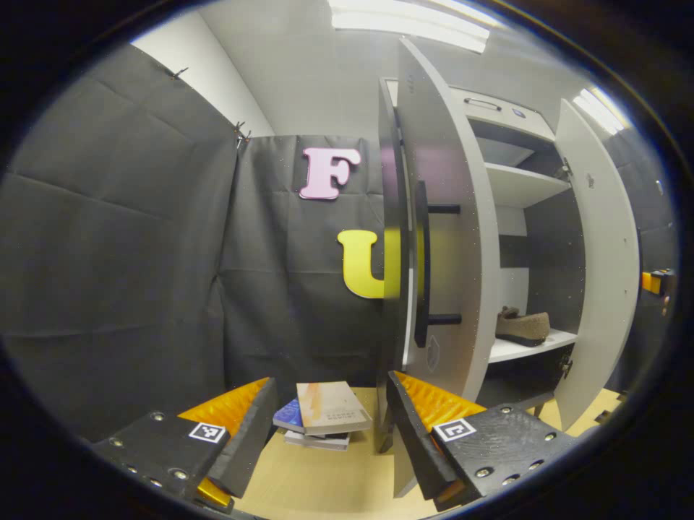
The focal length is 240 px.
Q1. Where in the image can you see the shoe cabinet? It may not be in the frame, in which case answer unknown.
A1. (x=512, y=180)

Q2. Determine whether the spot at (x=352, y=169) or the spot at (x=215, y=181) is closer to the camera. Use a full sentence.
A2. Between the spot at (x=352, y=169) and the spot at (x=215, y=181), the one that comes first in depth is the spot at (x=215, y=181).

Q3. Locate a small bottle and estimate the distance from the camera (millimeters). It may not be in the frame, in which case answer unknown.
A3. unknown

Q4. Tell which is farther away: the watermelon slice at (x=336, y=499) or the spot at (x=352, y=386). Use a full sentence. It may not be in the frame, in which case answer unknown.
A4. unknown

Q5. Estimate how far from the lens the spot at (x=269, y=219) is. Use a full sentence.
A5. The depth of the spot at (x=269, y=219) is 1056 mm.

